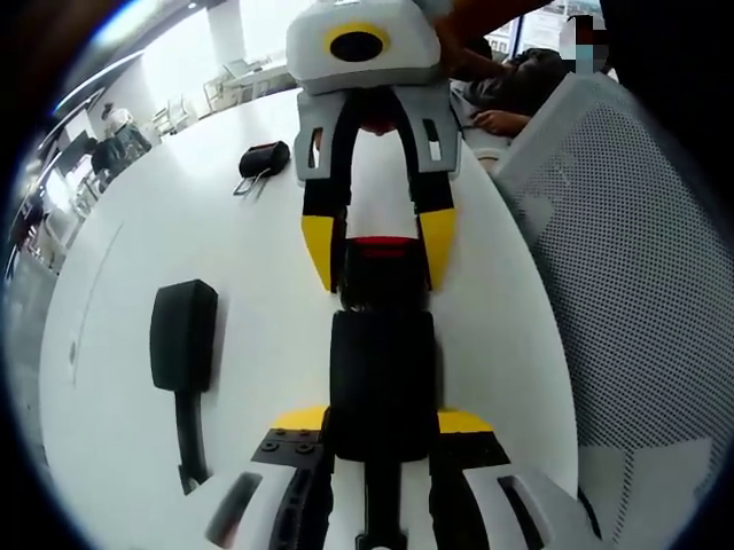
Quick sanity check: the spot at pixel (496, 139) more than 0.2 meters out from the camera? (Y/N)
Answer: Y
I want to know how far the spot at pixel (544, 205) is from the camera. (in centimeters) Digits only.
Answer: 17.6
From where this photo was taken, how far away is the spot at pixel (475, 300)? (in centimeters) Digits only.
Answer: 15.1
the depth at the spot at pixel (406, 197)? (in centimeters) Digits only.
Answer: 19.7
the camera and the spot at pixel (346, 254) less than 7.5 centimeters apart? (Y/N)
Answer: N
